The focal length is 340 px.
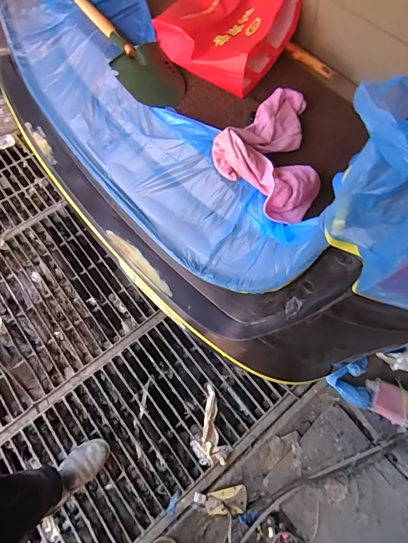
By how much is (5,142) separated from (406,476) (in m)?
2.316

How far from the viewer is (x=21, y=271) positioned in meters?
1.501

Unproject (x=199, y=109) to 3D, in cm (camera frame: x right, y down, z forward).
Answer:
(-1.2, -43.9, 89.1)

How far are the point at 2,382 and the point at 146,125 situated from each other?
1.114 metres

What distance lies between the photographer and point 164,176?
0.882 metres

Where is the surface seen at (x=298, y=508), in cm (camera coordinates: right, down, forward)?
(31.9, 79.2, 121.6)

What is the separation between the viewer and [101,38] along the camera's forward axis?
987mm

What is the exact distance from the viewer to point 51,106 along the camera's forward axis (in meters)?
1.062

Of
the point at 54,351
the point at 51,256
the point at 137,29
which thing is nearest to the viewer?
the point at 137,29

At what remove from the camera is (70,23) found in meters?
1.051

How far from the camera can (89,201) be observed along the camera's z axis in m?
1.026

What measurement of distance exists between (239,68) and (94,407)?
48.61 inches

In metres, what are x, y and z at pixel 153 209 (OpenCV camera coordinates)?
(-0.137, -0.167, 0.901)

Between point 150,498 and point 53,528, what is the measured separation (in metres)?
0.317

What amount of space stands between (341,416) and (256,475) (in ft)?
1.263

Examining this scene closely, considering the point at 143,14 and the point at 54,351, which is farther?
the point at 54,351

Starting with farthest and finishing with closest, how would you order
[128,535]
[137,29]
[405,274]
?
[128,535]
[137,29]
[405,274]

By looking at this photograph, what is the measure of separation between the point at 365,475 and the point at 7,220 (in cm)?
188.0

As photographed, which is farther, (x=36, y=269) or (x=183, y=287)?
(x=36, y=269)

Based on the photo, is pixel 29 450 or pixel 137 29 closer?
pixel 137 29

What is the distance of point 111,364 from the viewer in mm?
1368

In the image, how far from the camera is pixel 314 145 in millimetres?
960

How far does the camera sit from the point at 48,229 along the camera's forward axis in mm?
1603
